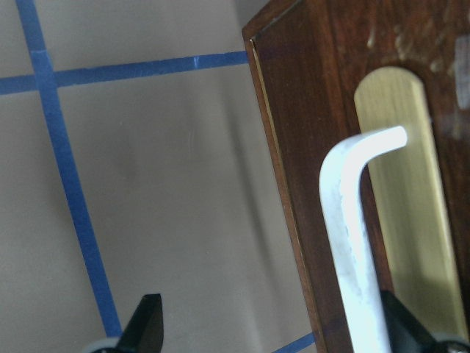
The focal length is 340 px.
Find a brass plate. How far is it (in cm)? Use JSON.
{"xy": [389, 97], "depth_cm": 14.0}
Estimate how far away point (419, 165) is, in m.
0.133
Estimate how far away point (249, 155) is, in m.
0.270
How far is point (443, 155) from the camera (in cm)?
13.2
